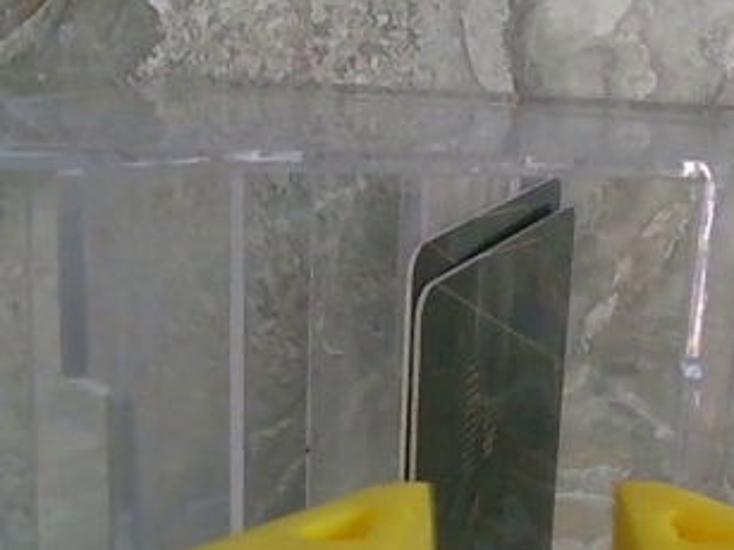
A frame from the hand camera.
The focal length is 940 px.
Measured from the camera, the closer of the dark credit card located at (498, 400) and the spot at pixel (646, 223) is the dark credit card located at (498, 400).
